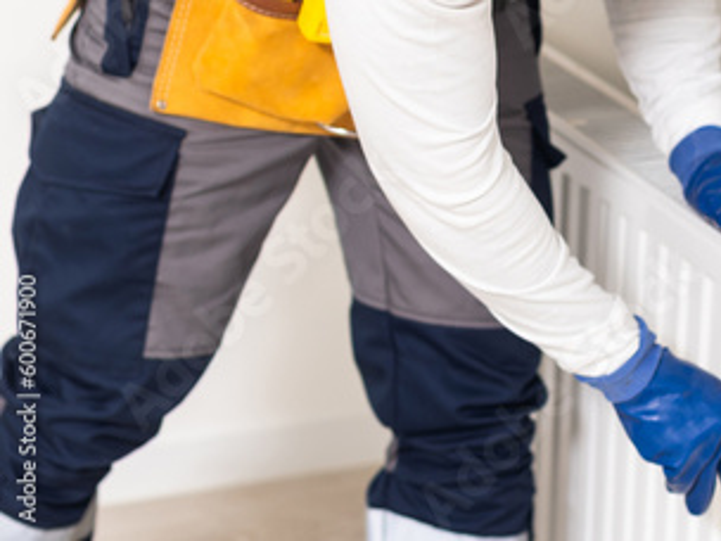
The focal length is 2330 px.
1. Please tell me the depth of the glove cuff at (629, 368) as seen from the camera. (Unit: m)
1.99 m.
